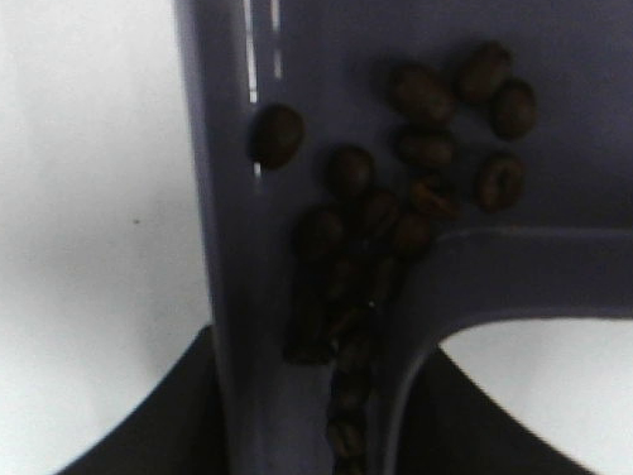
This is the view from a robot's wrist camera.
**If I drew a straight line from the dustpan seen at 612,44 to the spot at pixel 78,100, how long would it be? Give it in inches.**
My estimate is 3.5 inches.

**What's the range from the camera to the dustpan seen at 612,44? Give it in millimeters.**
Estimated at 103 millimeters.

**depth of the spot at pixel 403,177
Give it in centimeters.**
The depth is 11.2 centimeters.

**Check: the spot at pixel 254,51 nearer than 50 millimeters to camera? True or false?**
False.

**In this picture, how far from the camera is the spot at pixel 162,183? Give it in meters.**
Close to 0.109 meters.

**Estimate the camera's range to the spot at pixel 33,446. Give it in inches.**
It's roughly 5.7 inches from the lens.

